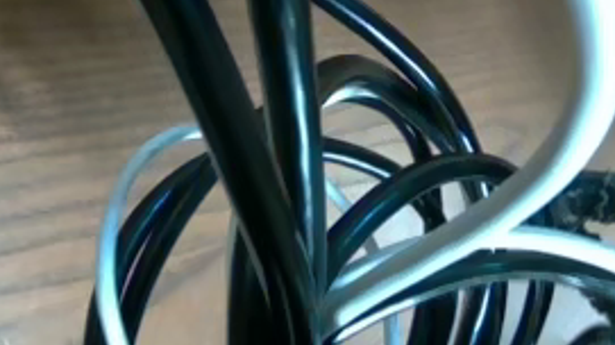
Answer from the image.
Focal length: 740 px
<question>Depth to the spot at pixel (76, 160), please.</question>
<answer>The spot at pixel (76, 160) sits about 19.0 centimeters away.</answer>
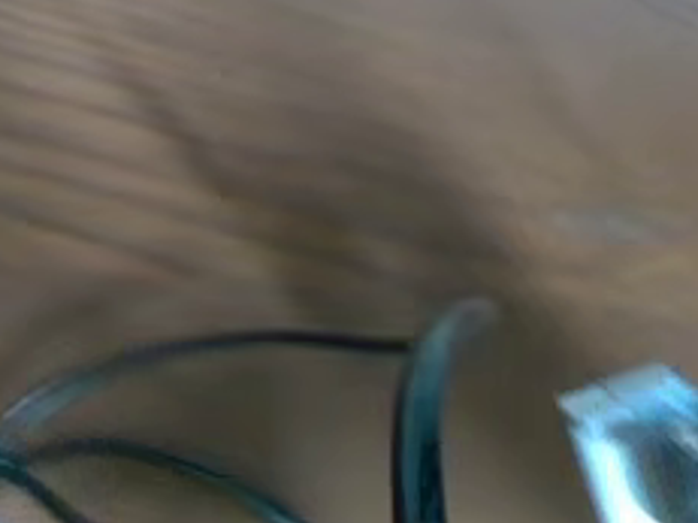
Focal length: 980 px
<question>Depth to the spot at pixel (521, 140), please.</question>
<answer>The spot at pixel (521, 140) sits about 49.2 centimeters away.</answer>
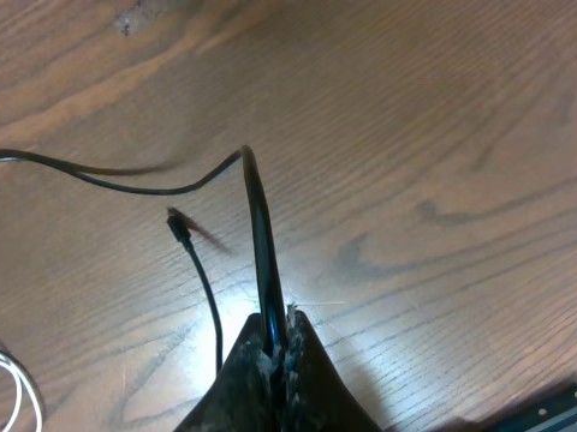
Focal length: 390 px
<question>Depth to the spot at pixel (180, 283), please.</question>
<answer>The spot at pixel (180, 283) sits about 30.9 centimeters away.</answer>
